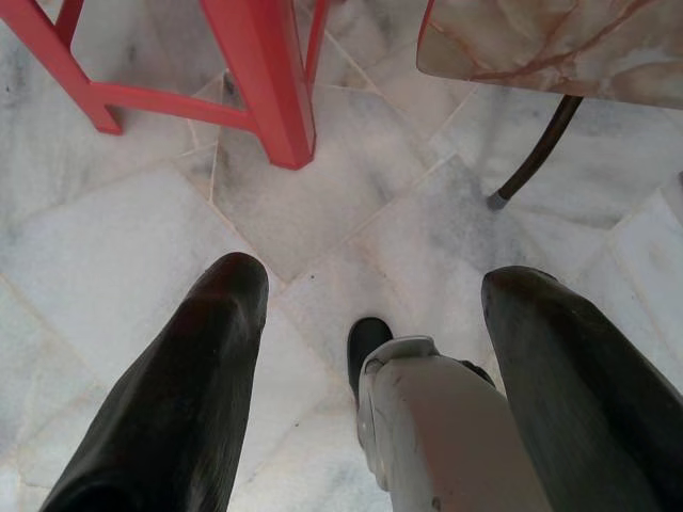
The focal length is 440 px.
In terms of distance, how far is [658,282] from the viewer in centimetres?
67.3

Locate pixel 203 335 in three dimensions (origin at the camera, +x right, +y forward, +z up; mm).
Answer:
(-21, 68, -13)

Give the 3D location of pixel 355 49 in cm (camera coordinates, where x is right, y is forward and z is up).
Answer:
(2.7, 69.3, 33.1)

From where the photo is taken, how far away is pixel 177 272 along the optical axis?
64.1cm

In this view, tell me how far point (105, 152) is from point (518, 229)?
2.117 feet

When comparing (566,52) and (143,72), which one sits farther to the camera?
(143,72)

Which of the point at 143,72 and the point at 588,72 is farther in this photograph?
the point at 143,72

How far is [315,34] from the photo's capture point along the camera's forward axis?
1.845 feet

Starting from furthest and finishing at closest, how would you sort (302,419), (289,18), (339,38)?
(339,38) > (302,419) > (289,18)

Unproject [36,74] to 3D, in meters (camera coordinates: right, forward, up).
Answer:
(-0.465, 0.669, 0.280)

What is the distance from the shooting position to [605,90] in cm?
41.3

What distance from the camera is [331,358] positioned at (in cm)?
63.3

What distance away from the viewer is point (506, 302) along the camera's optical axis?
0.093 metres

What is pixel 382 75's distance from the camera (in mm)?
690

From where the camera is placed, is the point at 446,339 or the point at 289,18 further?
the point at 446,339

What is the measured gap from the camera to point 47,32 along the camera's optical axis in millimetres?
447

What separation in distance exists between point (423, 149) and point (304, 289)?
28.6 centimetres

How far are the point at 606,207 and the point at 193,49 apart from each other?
0.701 metres

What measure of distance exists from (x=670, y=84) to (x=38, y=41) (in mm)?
628

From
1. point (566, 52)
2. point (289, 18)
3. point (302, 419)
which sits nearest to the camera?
point (566, 52)

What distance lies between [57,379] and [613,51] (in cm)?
77.2

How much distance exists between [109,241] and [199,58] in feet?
1.037

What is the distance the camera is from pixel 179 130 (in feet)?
2.180
